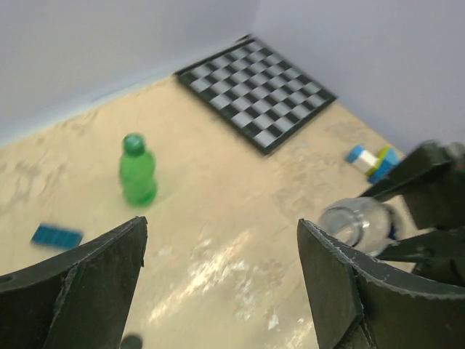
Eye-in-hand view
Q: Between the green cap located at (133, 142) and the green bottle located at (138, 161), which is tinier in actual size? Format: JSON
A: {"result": "green cap"}
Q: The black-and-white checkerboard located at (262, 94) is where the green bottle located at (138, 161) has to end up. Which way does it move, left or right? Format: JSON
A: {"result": "right"}
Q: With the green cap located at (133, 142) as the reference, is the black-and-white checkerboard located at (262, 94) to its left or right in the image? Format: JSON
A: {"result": "right"}
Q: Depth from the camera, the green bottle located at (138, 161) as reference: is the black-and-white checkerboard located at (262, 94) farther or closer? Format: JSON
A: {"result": "farther"}
